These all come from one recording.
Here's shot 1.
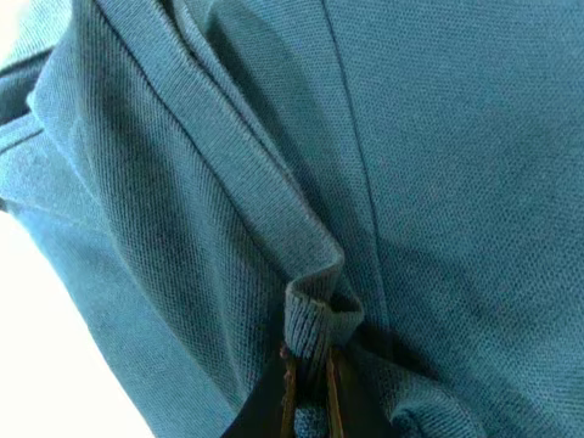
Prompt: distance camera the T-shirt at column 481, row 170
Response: About 11.0 cm.

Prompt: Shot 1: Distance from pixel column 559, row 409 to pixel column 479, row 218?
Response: About 5.4 cm.

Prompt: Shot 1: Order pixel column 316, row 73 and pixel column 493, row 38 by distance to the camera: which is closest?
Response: Pixel column 493, row 38.

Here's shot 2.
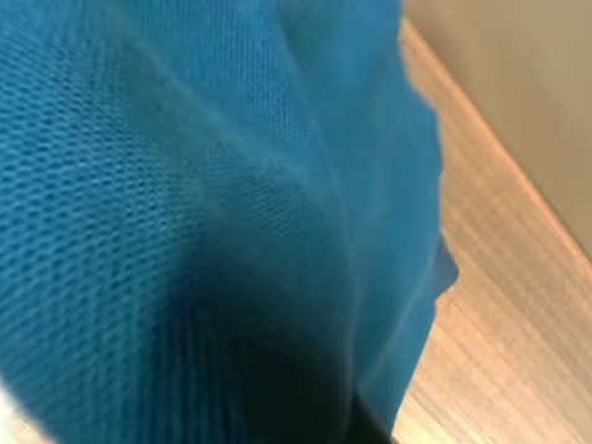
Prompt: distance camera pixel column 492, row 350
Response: About 39.9 cm.

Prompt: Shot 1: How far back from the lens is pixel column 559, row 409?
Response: About 9.9 cm.

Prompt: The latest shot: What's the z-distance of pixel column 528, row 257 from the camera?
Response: About 41.4 cm.

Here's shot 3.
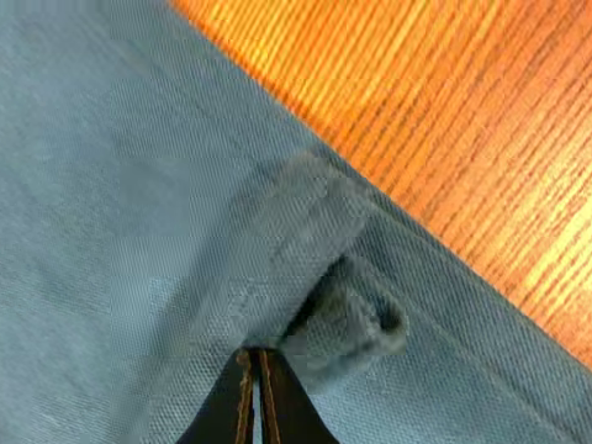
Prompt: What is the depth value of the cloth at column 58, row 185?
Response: About 12.9 cm.

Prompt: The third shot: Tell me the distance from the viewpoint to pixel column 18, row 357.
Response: About 13.2 cm.

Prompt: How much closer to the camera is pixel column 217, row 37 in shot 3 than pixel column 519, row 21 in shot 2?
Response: 19.0 cm.

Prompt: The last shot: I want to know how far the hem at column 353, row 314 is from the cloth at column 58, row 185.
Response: About 10.4 cm.

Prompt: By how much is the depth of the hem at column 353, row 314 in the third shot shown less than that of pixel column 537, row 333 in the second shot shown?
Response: 30.1 cm.

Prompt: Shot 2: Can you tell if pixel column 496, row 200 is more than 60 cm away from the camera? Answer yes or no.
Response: No.

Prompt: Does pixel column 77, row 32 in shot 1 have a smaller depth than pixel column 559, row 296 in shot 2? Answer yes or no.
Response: Yes.

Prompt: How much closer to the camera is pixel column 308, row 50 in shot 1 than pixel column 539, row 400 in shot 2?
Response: 27.5 cm.

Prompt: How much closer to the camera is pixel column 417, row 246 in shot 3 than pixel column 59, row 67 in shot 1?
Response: 3.7 cm.

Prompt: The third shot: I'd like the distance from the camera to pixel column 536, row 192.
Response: About 10.9 cm.

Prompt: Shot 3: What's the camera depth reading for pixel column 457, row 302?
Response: About 10.9 cm.

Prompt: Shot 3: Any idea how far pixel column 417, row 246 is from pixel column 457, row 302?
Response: About 1.8 cm.

